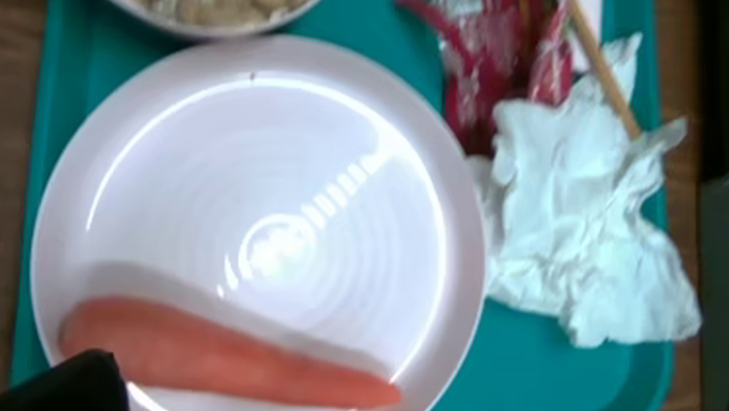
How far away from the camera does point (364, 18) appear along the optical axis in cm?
31.0

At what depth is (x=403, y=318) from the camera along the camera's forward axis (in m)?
0.299

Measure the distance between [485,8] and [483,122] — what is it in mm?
56

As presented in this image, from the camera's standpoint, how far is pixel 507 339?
1.040ft

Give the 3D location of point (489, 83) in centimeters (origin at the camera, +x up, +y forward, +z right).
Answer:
(6.1, 30.9, 6.3)

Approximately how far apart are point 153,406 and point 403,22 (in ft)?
0.676

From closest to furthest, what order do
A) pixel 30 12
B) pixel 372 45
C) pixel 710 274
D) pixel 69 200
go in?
pixel 69 200, pixel 30 12, pixel 372 45, pixel 710 274

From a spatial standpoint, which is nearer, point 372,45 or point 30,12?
point 30,12

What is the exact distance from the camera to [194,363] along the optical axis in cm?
25.1

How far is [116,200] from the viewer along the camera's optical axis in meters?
0.268

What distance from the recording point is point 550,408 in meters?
0.320

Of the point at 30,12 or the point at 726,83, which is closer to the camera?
the point at 30,12

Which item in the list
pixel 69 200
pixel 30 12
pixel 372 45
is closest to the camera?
pixel 69 200

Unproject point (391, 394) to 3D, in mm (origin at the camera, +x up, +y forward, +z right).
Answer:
(-81, 281, 13)

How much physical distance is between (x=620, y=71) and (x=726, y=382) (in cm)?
18.1

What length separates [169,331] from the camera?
9.86 inches

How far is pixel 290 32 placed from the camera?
29.9 cm

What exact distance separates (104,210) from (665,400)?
29.9cm

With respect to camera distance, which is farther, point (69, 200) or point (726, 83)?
point (726, 83)

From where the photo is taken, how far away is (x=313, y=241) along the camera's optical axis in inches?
11.54

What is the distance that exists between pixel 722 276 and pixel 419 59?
0.691 ft

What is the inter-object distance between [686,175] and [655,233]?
6.9 centimetres

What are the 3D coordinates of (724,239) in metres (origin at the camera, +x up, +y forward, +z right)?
(-0.020, 0.343, 0.204)
